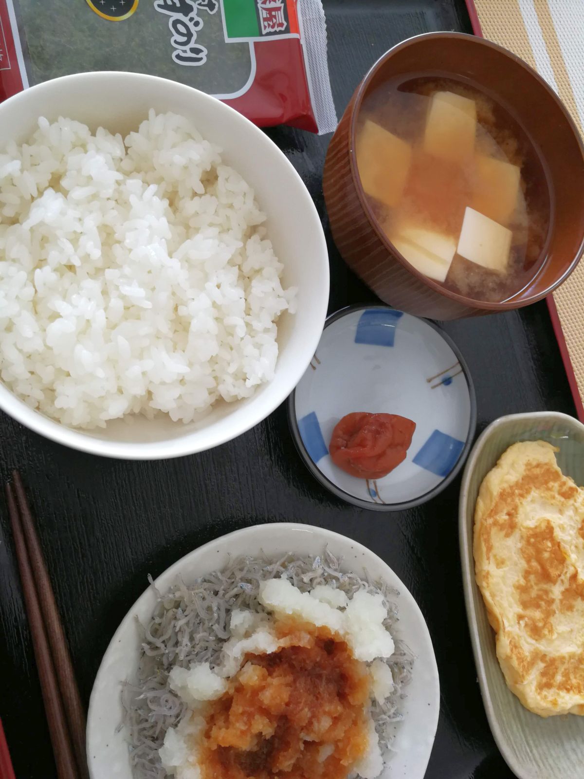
Question: Need depth of the miso soup at <454, 185> from the camera.
Answer: About 0.340 m.

Question: I'd like the distance from the camera to the umeboshi pickled plum at <371, 443>.
Answer: That's 0.338 m.

Question: Planning a pinch grasp on the tofu cube in soup at <382, 163>: how wide is it?
Answer: 0.022 m, roughly.

Question: Give me the width of the small blue and white dish at <386, 386>, please.
Answer: My estimate is 0.092 m.

